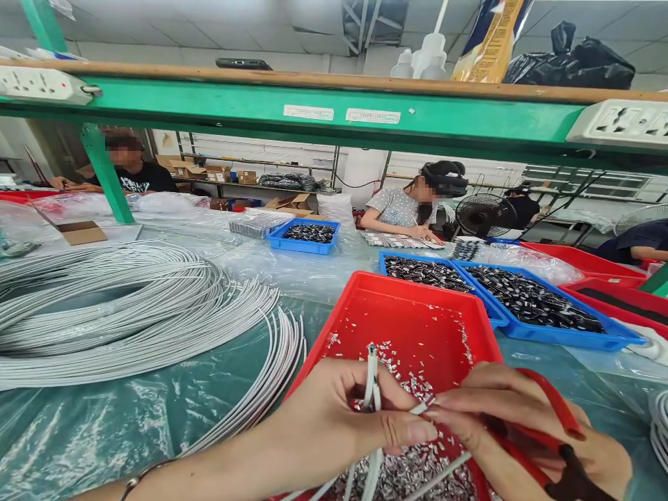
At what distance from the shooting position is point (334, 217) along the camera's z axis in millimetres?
2448

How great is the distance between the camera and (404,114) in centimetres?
29.8

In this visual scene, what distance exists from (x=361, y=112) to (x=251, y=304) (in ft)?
1.642

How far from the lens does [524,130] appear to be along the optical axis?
0.931 ft

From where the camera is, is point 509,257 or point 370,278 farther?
point 509,257

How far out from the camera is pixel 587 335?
45.3 centimetres

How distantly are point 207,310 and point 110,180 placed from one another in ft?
2.646

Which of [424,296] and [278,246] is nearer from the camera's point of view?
[424,296]

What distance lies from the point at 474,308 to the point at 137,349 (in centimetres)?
56.0

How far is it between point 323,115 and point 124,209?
985 millimetres

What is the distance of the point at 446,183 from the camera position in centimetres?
90.7

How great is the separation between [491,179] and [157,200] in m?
3.400

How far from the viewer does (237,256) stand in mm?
705

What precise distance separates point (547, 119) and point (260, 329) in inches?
23.82

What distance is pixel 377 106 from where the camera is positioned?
30.0 centimetres

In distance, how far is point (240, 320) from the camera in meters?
0.427

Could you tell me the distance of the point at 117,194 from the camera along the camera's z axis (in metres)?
0.810

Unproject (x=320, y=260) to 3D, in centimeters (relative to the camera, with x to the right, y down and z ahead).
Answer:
(-4.7, 4.8, 74.7)

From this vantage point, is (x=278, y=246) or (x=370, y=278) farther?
(x=278, y=246)

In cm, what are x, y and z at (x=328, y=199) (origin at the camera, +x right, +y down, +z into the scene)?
(-6.7, -78.6, 254.5)

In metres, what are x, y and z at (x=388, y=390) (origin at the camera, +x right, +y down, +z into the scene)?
(0.035, 0.121, 0.142)
